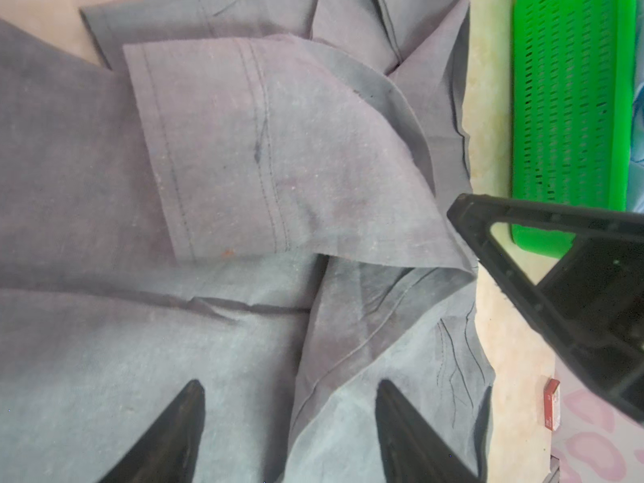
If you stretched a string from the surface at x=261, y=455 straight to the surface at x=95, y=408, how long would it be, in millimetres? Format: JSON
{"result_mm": 94}

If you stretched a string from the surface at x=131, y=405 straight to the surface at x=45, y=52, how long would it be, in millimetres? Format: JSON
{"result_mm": 142}

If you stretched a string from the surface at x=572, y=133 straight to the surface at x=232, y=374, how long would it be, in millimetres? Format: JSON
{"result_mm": 397}

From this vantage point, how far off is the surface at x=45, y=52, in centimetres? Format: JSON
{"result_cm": 9.1}

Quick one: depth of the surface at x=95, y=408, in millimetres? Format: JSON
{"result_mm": 104}

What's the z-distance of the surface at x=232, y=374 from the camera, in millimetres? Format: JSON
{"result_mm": 142}

